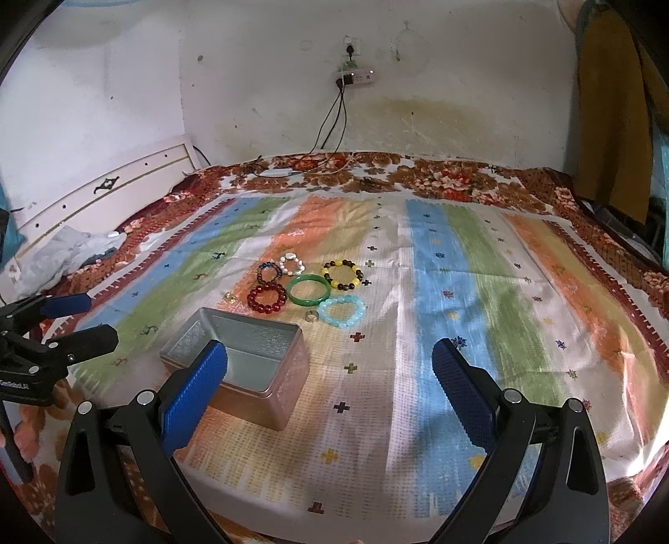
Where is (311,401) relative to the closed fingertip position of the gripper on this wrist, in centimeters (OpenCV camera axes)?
(-2.5, 10.1, 12.3)

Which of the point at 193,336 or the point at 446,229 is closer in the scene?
the point at 193,336

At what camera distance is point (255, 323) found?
0.275 metres

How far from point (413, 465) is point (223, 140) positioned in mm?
1493

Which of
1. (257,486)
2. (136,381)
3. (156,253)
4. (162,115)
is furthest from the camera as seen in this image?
(162,115)

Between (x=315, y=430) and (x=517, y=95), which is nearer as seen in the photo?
(x=315, y=430)

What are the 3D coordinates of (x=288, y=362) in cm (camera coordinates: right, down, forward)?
(-4.2, 8.1, 22.6)

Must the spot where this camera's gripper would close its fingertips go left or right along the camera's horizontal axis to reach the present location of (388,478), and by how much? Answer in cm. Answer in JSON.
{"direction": "right", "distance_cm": 4.6}

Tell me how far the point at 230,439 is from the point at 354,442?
0.125 metres

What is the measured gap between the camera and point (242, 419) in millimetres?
229

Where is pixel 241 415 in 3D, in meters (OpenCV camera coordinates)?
(-0.096, 0.146, 0.224)

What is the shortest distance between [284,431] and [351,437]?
68mm

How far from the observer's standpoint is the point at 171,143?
3.462 ft

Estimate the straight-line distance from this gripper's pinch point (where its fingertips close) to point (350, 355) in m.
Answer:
0.190

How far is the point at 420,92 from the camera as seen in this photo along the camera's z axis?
34.02 inches

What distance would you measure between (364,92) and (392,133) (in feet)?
0.753

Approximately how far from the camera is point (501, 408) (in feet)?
0.200

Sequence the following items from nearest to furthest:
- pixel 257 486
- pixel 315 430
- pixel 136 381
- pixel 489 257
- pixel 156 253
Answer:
pixel 257 486, pixel 315 430, pixel 136 381, pixel 489 257, pixel 156 253

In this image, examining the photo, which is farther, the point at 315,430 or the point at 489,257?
the point at 489,257

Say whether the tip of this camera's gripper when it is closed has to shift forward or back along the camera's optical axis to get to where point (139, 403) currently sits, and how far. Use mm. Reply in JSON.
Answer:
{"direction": "back", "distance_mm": 72}

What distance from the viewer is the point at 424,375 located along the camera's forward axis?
0.274 meters

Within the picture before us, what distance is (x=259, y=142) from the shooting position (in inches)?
45.23

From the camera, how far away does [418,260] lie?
47.8 centimetres

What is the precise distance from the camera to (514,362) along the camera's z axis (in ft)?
0.872

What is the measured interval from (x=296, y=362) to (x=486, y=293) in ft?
1.114

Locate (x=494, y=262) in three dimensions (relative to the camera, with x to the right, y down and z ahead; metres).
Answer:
(0.341, -0.026, 0.468)

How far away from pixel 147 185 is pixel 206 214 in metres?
0.520
